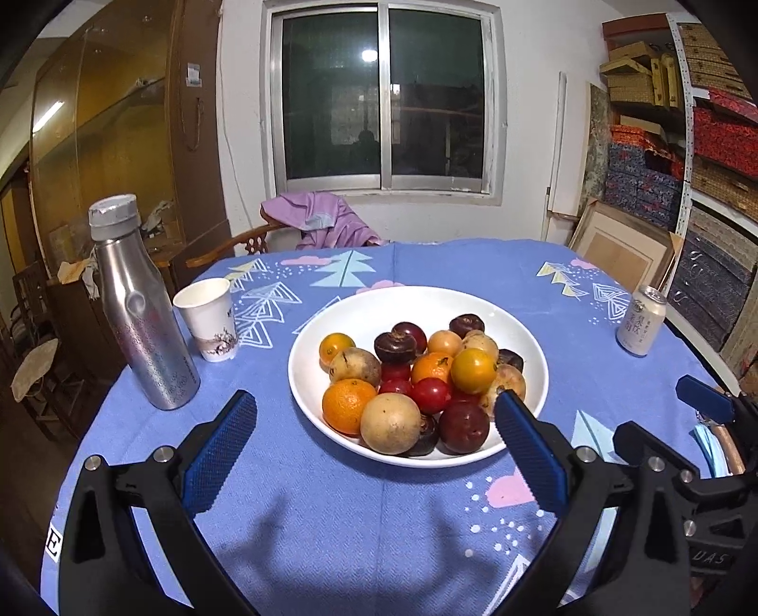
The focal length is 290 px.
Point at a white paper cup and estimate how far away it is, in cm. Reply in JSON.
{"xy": [209, 319], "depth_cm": 28.4}
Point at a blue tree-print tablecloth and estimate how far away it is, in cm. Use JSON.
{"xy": [450, 265], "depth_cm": 52.3}
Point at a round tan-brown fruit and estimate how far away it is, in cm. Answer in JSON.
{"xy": [390, 422], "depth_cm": 17.8}
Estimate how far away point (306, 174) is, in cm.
137.2
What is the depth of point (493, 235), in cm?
140.7
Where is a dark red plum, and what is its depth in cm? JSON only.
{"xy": [464, 426], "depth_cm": 19.0}
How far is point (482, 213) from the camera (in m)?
1.351
